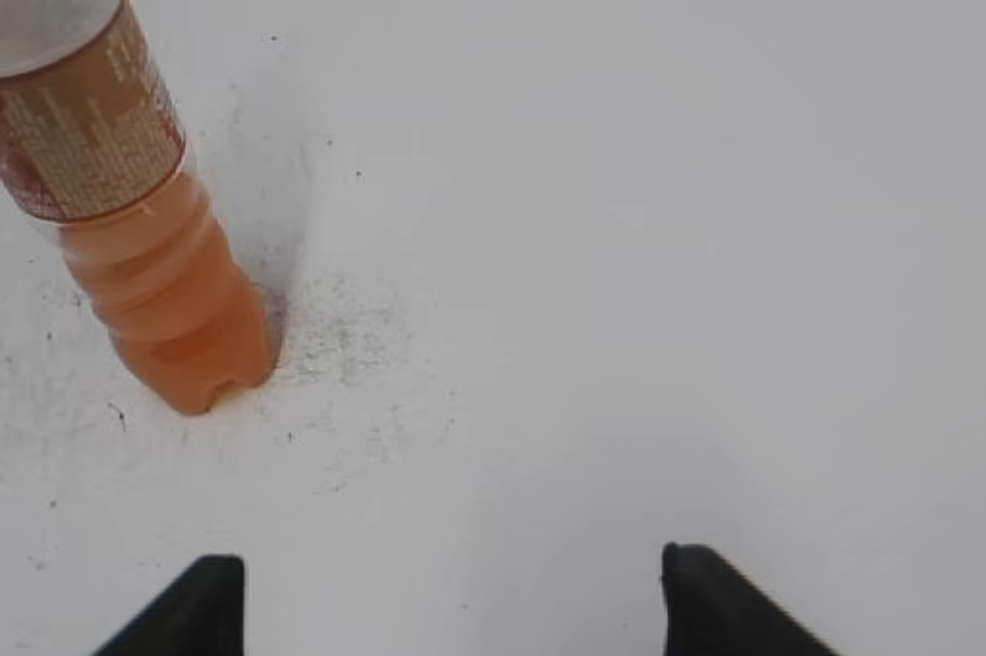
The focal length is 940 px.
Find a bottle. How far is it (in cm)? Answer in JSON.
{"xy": [54, 82], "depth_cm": 25.8}
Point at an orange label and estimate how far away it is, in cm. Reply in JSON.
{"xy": [80, 134], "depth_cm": 27.2}
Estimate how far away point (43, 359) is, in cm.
41.2
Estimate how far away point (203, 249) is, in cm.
33.2
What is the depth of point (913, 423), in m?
0.357
